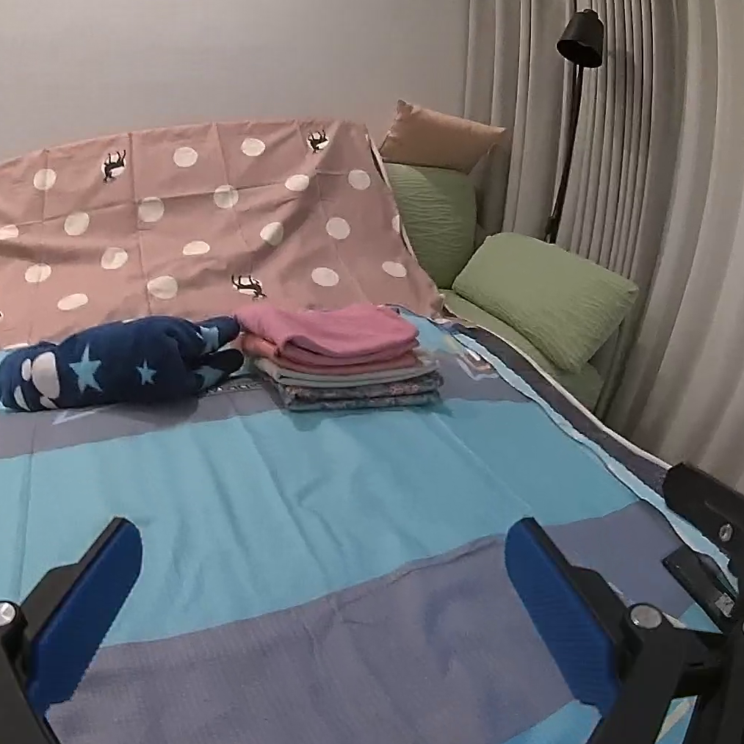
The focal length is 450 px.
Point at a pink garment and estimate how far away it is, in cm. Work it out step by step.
Position in the image: (363, 332)
Edges: (258, 336), (417, 334)
Size in the image = sqrt((417 - 258)**2 + (336 - 334)**2) = 159 px
Real size ~ 20.4 cm
Distance = focal length * real size / size in the image = 450 * 20.4 / 159 = 57.7 cm
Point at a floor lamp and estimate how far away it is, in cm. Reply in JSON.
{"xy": [579, 44], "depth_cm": 70.7}
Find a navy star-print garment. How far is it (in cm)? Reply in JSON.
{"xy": [156, 359], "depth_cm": 47.3}
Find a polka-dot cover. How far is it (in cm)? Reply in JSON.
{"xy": [192, 222], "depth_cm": 104.2}
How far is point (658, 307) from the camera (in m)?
0.932
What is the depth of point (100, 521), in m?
0.351
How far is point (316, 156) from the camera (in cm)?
115.9
